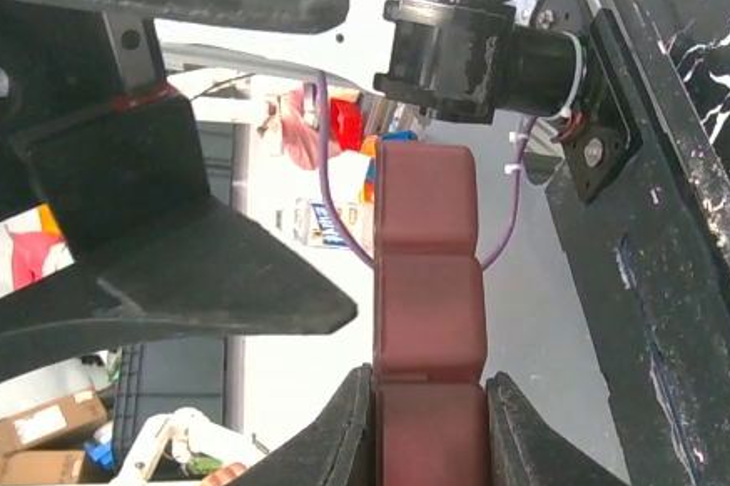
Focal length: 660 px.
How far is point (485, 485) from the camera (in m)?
0.120
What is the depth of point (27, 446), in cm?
211.6
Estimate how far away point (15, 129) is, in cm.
17.1
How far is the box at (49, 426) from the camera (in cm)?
225.4
